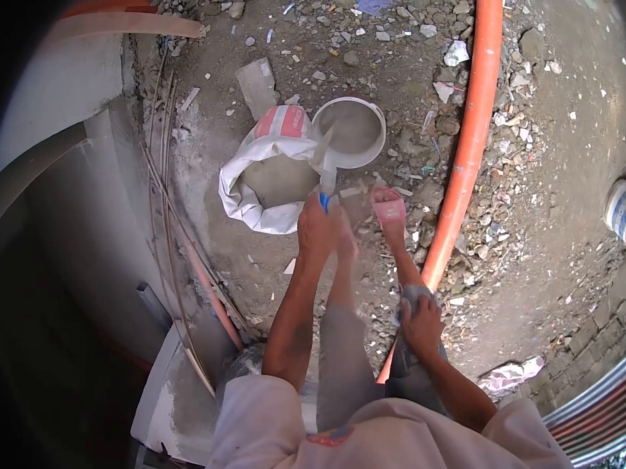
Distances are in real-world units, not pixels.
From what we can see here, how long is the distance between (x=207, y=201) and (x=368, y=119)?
0.647 meters

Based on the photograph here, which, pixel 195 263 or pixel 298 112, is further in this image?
pixel 195 263

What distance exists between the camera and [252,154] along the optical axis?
510 mm

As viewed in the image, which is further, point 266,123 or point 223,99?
point 223,99

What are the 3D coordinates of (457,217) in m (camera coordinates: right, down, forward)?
(0.465, -0.058, 0.683)

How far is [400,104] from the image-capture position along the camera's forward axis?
605 millimetres

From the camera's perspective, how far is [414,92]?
1.894 ft

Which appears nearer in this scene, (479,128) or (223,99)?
(479,128)

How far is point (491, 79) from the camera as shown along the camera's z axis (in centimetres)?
41.6

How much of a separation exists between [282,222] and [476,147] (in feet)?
1.975

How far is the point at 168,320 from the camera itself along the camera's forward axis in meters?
1.032

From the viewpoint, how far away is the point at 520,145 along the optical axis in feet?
1.915

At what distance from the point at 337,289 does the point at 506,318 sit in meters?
1.289

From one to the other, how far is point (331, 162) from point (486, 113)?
47.1 centimetres

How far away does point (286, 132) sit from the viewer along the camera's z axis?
1.843ft

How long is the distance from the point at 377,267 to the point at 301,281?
2.162 feet

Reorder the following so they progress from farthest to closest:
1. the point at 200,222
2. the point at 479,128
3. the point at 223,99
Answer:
the point at 200,222, the point at 223,99, the point at 479,128

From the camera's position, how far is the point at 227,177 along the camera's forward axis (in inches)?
22.82

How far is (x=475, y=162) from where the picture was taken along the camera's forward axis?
56.9 cm

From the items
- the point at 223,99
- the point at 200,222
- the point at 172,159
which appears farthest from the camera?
the point at 200,222

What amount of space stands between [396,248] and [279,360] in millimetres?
547

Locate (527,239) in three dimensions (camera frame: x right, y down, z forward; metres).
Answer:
(0.969, 0.019, 0.777)

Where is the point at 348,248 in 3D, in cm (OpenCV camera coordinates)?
(11.5, 4.7, 77.9)
